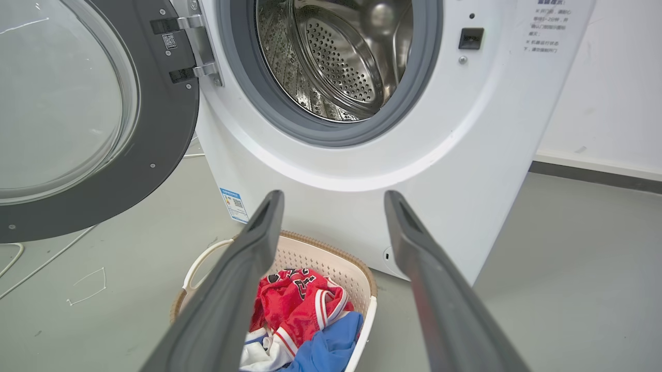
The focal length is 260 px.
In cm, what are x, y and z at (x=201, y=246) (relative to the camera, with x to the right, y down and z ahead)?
(-35.2, 17.9, 70.8)

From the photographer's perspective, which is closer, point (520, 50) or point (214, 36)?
point (520, 50)

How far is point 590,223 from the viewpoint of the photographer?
664 mm

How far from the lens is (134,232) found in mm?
775

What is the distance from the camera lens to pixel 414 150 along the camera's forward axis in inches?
15.02

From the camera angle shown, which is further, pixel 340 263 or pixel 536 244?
pixel 536 244

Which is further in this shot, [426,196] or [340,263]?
[340,263]

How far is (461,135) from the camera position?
326 millimetres

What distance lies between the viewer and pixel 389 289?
56.7 centimetres

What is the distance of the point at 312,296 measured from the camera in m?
0.413

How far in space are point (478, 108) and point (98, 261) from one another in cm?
95.9

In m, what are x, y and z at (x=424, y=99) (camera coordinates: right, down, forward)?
(0.127, -0.110, 0.338)

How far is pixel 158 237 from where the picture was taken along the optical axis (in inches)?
29.58

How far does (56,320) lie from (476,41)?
0.961 metres

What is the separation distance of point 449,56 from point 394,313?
1.563ft

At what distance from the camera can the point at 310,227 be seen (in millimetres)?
585

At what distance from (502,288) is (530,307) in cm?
5.9
